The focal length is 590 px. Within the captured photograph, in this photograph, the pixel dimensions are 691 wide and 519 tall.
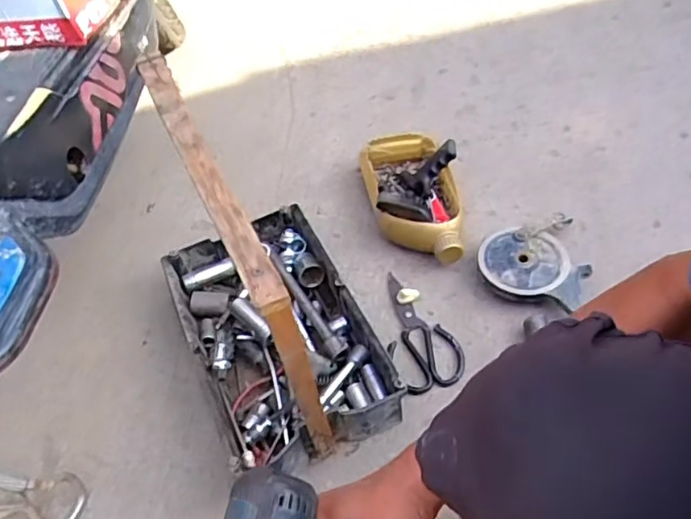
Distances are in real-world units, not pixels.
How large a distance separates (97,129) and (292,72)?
1.511ft

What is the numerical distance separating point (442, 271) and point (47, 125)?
0.543 m

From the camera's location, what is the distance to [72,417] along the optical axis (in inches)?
31.16

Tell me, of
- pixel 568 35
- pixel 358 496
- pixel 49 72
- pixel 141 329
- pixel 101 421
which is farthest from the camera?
pixel 568 35

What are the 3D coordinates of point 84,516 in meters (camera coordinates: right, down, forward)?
(-0.311, 0.307, 0.703)

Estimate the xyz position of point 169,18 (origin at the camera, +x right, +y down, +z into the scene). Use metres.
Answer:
(-0.326, -0.447, 1.094)

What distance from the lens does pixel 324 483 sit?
70.0cm

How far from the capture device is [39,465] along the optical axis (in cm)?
75.2

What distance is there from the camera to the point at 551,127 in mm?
974

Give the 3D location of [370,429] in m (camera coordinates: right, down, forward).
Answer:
(0.031, 0.208, 0.721)

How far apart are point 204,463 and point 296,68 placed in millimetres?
730

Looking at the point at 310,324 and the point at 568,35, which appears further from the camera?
the point at 568,35

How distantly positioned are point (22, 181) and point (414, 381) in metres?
0.513

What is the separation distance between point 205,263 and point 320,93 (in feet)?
1.353

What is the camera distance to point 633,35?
1028mm

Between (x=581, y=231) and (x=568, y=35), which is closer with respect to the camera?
(x=581, y=231)

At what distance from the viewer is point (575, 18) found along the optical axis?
1035 mm

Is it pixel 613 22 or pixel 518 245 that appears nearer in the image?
pixel 518 245

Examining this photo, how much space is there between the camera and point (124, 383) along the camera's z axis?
32.42 inches

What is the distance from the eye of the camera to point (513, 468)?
0.229 m

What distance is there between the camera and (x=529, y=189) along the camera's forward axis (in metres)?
0.912

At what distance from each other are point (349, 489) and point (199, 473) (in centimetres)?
34.8

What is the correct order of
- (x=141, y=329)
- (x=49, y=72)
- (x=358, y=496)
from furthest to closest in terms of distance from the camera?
(x=141, y=329) > (x=49, y=72) > (x=358, y=496)
